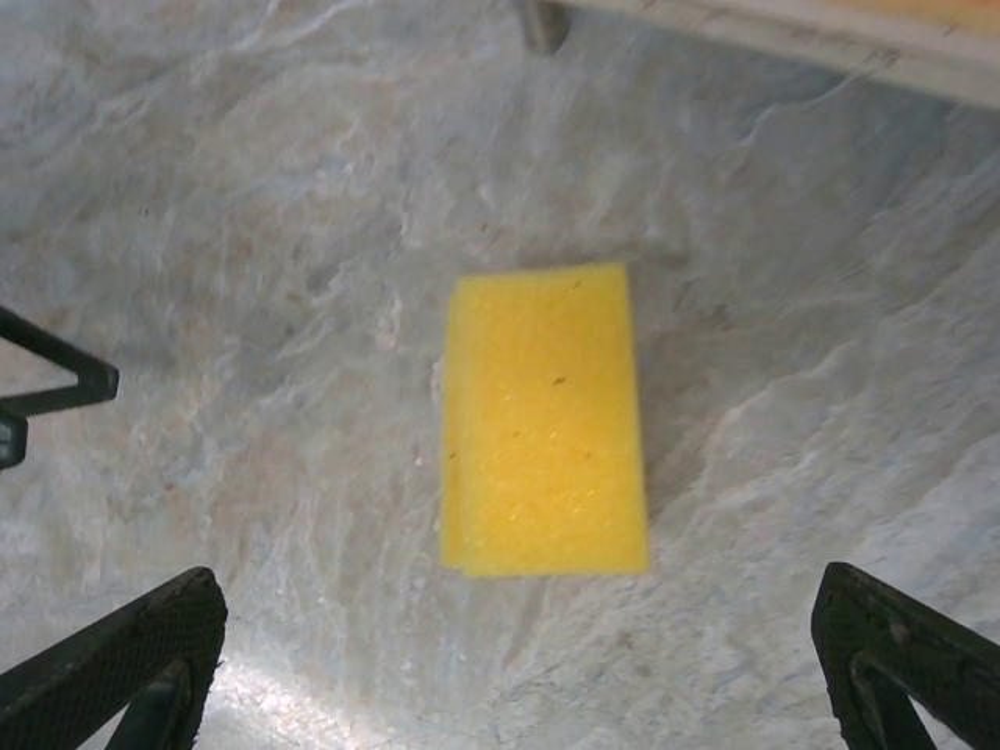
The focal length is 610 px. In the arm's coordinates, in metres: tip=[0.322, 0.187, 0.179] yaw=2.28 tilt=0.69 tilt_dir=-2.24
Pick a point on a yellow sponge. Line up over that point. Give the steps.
Yellow sponge: at (542, 496)
Going straight down, the gripper lands at: (571, 552)
Offset right in the picture ≈ -0.009 m
Offset up in the picture ≈ 0.020 m
Picture right, in the arm's axes = (cos(yaw), sin(yaw)) = (cos(2.28), sin(2.28)) = (-0.651, 0.759)
Picture up, in the arm's axes = (-sin(yaw), cos(yaw)) = (-0.759, -0.651)
Move = offset right * picture right + offset up * picture up = -0.009 * (-0.651, 0.759) + 0.020 * (-0.759, -0.651) = (-0.009, -0.020) m
New position = tip + move = (0.322, 0.187) + (-0.009, -0.020) = (0.313, 0.167) m
Distance to move = sqrt((-0.009)^2 + (-0.020)^2) = 0.022 m
Lined up before moving (within 0.02 m)? 0.022 >= 0.02, so no
